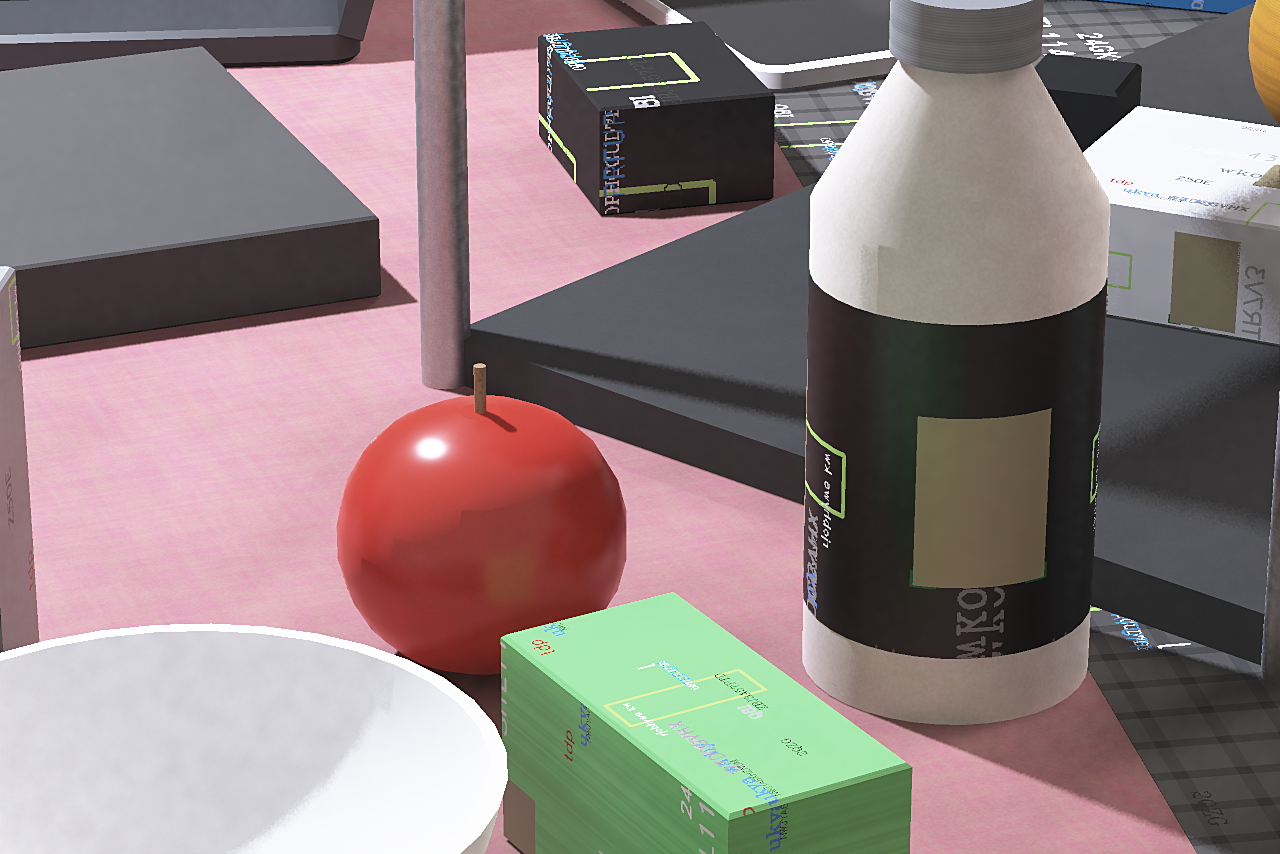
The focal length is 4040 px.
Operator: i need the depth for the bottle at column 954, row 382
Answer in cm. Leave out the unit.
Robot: 79.1
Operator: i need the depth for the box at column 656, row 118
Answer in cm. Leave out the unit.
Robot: 108.5
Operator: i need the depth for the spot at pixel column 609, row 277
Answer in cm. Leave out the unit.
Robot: 101.7
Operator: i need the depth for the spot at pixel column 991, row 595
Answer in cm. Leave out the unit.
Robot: 81.0
